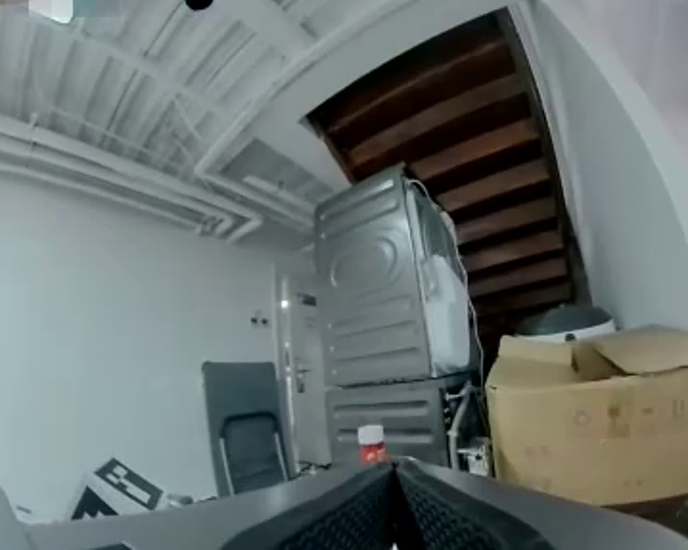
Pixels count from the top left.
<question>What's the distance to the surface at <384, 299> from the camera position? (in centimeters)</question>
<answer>101.9</answer>
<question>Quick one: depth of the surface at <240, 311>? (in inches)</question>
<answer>97.0</answer>
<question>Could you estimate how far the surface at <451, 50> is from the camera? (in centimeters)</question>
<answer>130.8</answer>
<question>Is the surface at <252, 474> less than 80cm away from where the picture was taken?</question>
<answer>no</answer>
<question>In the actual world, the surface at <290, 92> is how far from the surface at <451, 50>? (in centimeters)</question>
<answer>86.9</answer>
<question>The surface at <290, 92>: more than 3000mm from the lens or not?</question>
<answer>no</answer>
